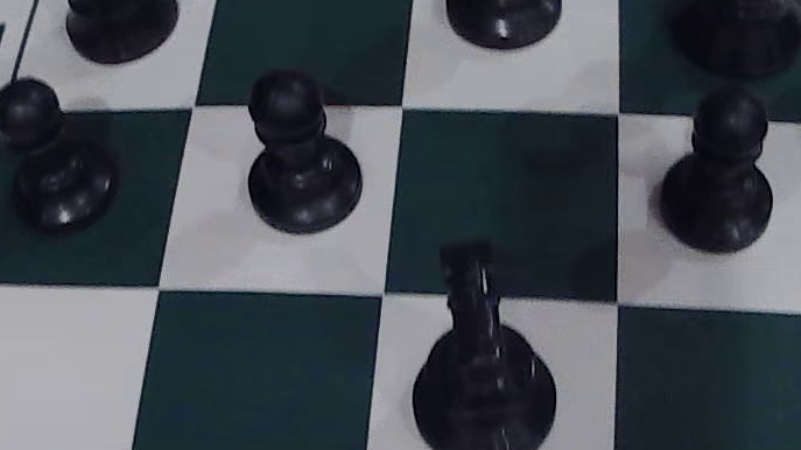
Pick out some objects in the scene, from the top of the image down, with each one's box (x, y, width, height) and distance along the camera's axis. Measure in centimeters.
- black chess pawn: [247, 69, 116, 165], 23.5 cm
- black chess pawn: [658, 86, 115, 167], 22.4 cm

